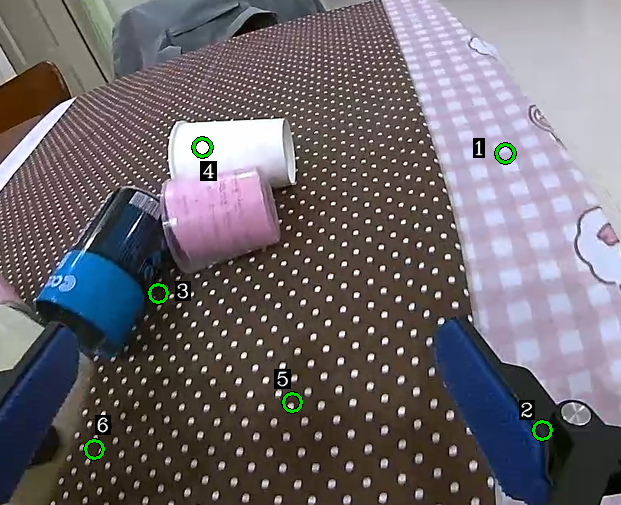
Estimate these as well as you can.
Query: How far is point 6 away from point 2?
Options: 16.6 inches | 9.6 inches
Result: 9.6 inches
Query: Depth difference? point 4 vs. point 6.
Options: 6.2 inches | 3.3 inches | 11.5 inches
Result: 3.3 inches
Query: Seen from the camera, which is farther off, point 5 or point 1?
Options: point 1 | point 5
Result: point 1
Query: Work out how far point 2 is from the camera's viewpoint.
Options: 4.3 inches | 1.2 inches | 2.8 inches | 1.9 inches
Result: 2.8 inches
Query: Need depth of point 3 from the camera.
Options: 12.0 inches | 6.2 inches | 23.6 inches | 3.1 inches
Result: 12.0 inches
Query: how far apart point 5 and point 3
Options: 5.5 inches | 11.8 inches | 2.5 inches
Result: 5.5 inches
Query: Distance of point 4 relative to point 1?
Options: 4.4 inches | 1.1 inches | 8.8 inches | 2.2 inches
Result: 8.8 inches
